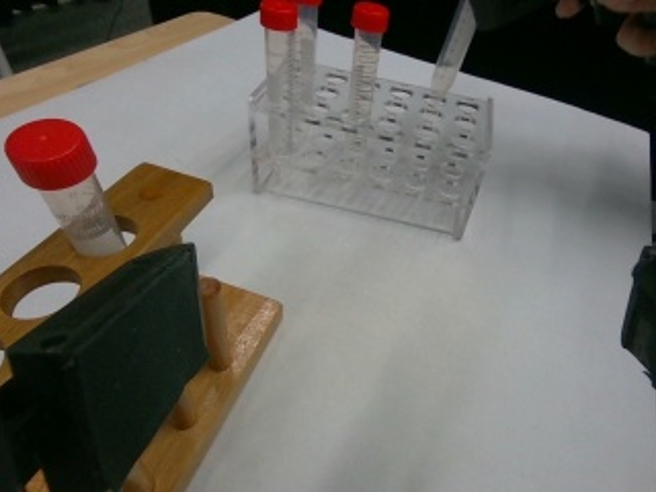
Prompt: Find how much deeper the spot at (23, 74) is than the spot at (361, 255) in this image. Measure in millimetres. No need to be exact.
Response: 176 mm

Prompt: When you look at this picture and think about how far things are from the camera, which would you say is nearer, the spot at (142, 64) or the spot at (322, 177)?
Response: The spot at (322, 177)

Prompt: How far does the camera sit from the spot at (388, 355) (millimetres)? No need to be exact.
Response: 242 mm

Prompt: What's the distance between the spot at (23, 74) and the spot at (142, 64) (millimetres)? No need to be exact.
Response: 117 mm

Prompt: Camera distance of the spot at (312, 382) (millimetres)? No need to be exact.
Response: 229 mm

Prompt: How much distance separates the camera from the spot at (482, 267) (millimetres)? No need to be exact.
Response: 292 mm

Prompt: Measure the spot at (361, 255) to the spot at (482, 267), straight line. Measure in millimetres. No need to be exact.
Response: 82 mm

